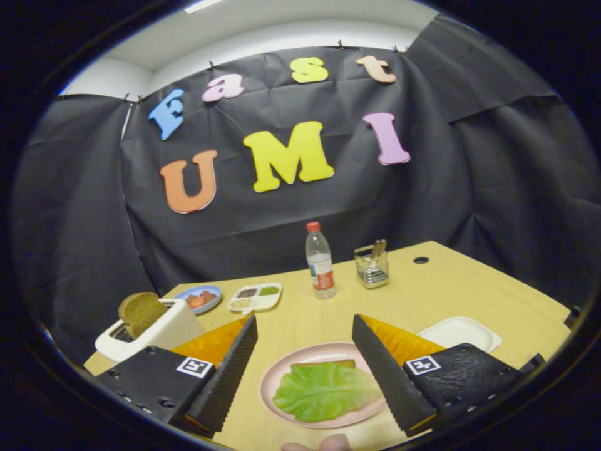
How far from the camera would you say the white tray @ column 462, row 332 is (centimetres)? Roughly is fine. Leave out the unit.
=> 21
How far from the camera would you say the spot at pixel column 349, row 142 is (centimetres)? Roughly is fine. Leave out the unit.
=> 82
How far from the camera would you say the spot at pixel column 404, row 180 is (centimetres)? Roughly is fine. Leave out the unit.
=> 84
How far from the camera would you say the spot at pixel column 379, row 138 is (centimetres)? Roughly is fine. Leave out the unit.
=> 81
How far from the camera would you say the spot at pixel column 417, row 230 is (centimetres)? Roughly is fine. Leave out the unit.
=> 86
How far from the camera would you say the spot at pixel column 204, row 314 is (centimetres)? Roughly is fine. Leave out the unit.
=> 50
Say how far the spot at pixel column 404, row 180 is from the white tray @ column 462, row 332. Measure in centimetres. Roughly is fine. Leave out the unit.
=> 81
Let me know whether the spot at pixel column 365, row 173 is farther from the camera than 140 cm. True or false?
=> False
